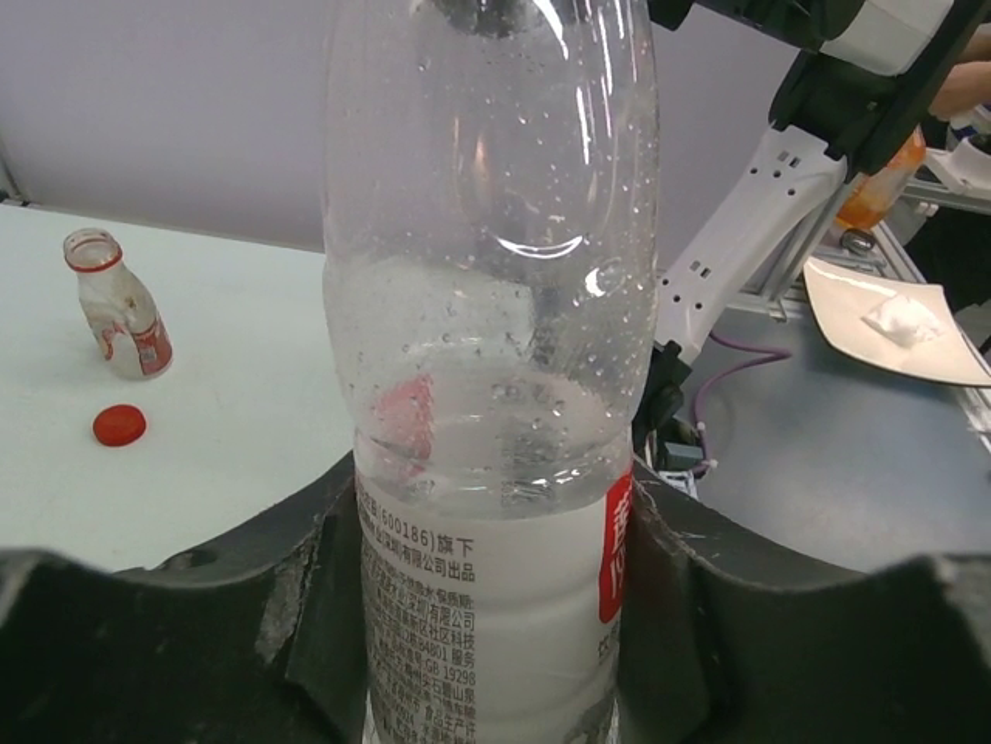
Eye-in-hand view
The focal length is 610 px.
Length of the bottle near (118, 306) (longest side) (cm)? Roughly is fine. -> around 14cm
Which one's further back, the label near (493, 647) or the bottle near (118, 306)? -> The more distant is the bottle.
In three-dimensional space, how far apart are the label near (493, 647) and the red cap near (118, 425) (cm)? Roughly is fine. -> The distance is about 55cm.
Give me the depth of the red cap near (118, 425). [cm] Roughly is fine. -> Estimated at 53cm.
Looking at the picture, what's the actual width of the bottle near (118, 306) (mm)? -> roughly 58mm
